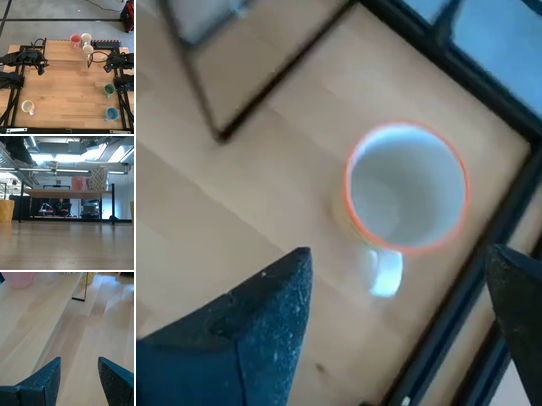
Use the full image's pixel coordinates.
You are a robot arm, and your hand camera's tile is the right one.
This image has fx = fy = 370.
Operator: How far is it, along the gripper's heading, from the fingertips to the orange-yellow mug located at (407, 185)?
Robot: It's 7.4in.
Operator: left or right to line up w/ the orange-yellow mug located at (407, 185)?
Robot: Right, as far as I can tell.
